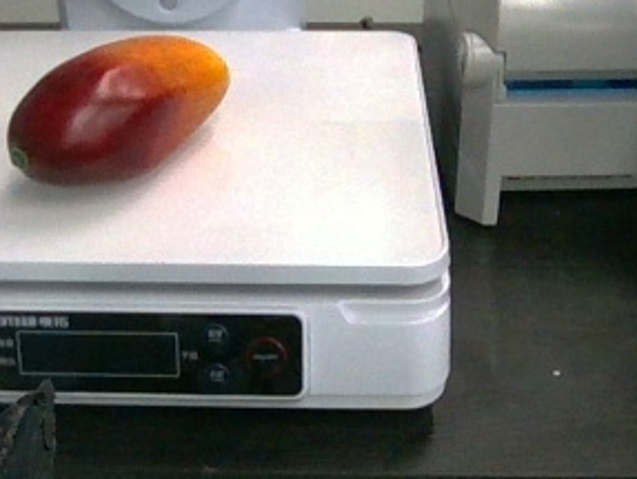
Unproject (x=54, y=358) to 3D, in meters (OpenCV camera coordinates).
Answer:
(-0.110, 0.050, 0.375)

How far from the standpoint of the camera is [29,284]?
0.371m

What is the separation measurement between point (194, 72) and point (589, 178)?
0.271m

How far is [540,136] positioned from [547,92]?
26 mm

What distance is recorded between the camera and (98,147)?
38.6cm

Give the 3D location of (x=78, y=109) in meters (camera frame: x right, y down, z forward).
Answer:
(-0.103, -0.056, 0.384)

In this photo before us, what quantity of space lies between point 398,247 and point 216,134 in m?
0.140

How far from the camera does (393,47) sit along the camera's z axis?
57.2cm

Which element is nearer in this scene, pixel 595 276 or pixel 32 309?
pixel 32 309

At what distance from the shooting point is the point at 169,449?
394mm

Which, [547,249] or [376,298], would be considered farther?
[547,249]

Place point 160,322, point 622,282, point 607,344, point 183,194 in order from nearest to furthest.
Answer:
point 160,322, point 183,194, point 607,344, point 622,282

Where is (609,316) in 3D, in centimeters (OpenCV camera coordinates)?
(15.4, 4.1, 47.6)

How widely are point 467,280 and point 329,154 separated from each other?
119mm

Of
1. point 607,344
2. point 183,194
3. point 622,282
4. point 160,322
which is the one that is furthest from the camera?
point 622,282

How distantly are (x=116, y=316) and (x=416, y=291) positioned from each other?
0.124 metres

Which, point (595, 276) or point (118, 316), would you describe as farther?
point (595, 276)

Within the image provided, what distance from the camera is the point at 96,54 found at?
1.329 ft

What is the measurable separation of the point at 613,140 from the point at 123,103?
288 mm

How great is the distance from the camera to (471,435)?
0.403m

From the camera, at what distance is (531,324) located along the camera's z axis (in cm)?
47.1

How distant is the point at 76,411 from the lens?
0.410 m

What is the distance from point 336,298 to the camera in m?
0.370
